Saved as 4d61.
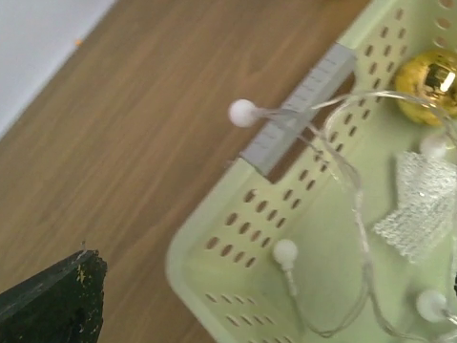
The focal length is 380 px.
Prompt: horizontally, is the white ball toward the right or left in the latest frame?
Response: Right.

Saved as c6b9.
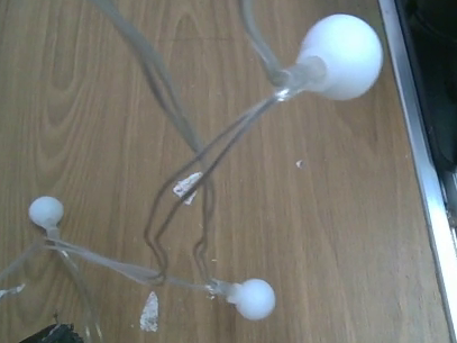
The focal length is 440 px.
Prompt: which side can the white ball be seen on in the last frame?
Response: Left.

